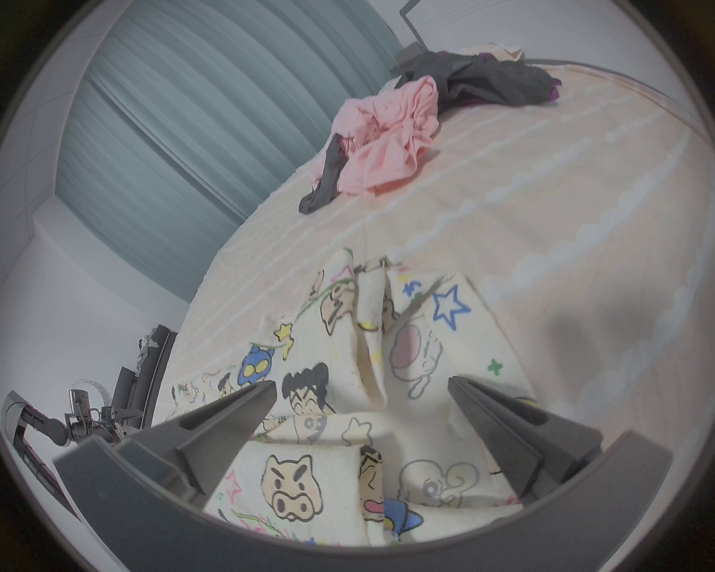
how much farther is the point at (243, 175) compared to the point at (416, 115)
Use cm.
94.7 centimetres
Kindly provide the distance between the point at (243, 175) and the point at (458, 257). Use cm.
164.8 centimetres
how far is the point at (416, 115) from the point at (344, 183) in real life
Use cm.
19.1 centimetres
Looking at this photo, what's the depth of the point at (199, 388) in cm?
26.7 centimetres
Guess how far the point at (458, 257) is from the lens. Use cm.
13.1 centimetres
